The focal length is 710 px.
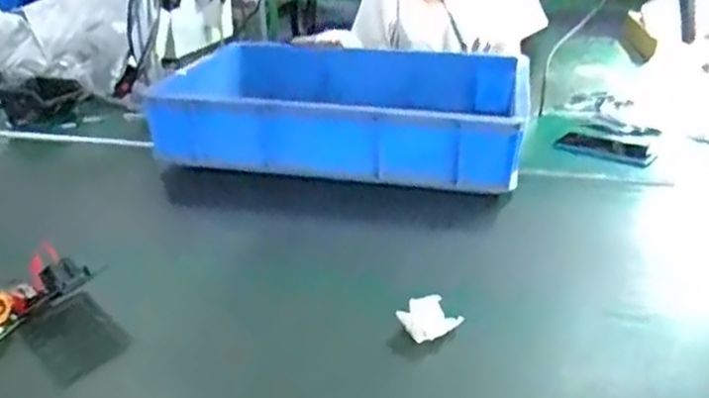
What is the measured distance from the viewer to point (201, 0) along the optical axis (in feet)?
5.858

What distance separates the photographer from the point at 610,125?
4.462 feet

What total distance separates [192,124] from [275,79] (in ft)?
1.333

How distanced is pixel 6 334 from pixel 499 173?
67.8 cm

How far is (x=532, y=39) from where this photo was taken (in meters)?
1.730

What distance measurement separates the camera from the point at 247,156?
1.117m

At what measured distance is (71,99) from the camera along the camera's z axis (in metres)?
1.473

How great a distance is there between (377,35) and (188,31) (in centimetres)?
49.4

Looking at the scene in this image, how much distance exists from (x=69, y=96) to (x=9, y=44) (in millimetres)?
242

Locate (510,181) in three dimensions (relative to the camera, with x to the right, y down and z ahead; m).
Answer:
(0.235, -0.026, 1.071)

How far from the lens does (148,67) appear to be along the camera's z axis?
151.1cm

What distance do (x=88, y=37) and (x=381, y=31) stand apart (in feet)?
2.101

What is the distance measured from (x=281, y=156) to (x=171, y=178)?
201 millimetres

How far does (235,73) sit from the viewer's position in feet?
4.735

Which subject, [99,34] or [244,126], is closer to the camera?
[244,126]

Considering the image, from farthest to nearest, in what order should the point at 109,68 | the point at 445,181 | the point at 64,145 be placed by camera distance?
the point at 109,68
the point at 64,145
the point at 445,181

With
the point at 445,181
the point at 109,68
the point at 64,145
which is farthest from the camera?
the point at 109,68

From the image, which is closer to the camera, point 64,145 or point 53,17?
point 64,145

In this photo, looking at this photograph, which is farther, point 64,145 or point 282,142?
point 64,145

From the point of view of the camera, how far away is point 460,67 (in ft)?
4.653

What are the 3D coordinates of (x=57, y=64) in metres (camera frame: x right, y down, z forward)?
(-0.601, -0.272, 1.440)

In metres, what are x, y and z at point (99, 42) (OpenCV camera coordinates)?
(-0.531, -0.327, 1.479)

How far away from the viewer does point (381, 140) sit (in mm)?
1045
